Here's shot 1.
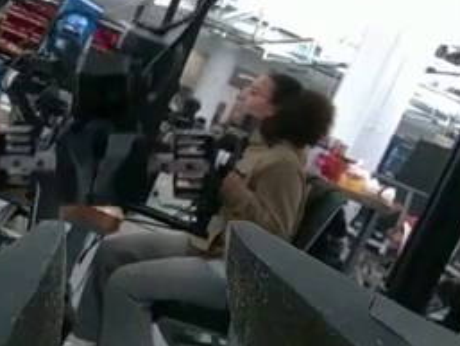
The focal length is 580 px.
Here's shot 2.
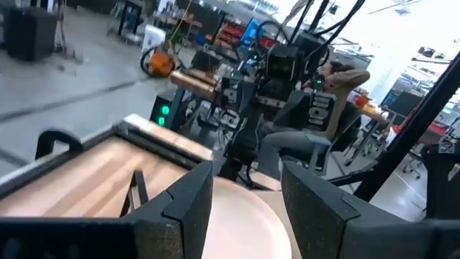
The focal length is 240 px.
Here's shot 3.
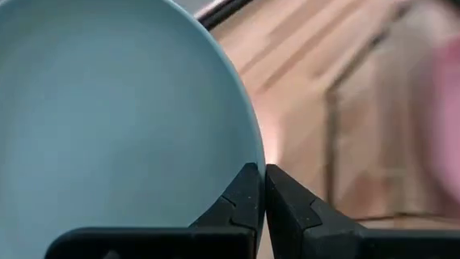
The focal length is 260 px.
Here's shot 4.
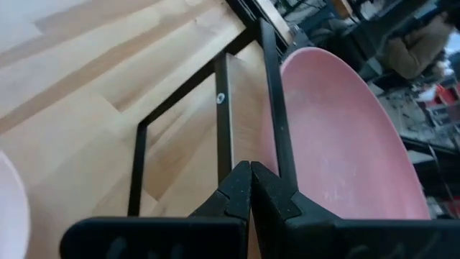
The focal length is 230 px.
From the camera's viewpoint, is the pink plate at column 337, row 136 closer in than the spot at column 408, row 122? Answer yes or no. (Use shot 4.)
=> yes
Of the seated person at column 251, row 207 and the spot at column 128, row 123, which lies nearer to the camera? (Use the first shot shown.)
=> Going with the spot at column 128, row 123.
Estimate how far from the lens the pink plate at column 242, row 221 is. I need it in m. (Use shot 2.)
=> The camera is 0.36 meters from the pink plate at column 242, row 221.
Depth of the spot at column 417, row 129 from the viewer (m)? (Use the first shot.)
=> It's roughly 5.18 meters from the lens.
